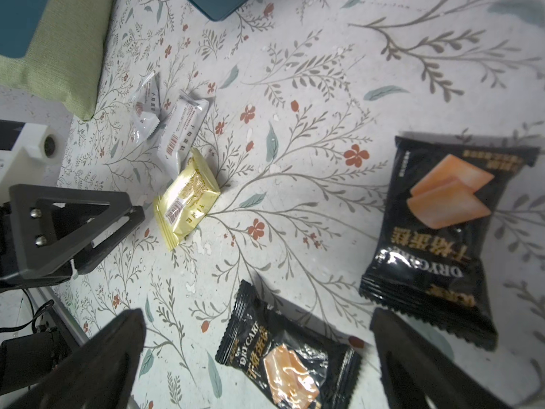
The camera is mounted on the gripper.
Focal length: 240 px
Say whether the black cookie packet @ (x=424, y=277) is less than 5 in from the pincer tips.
Yes
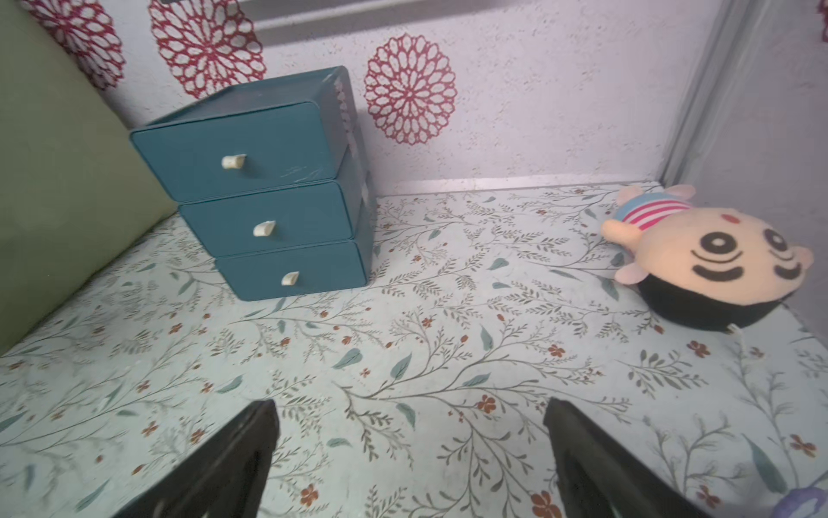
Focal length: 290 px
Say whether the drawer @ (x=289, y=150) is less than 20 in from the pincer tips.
Yes
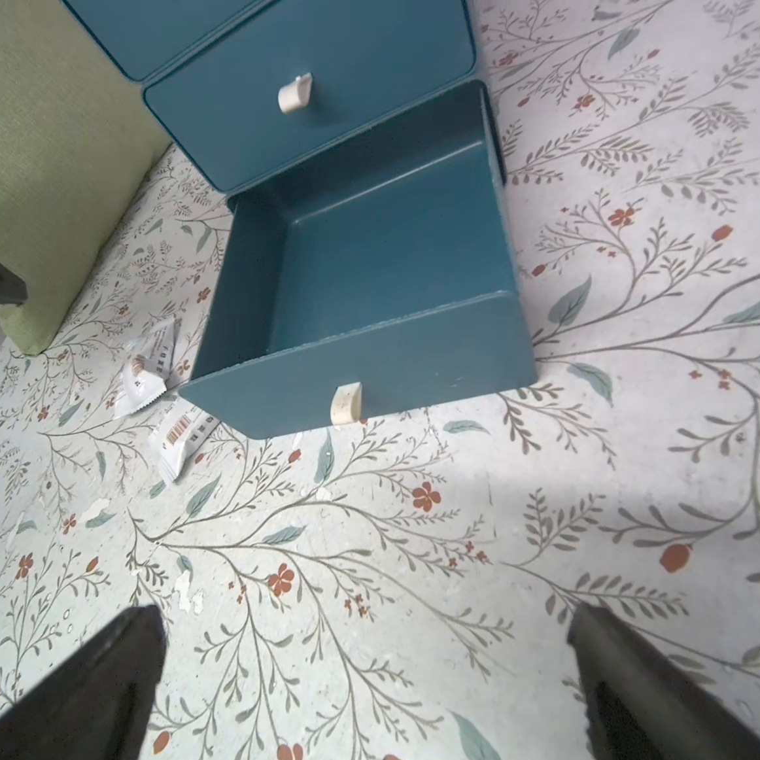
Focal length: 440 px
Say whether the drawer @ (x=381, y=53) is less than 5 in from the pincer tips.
No
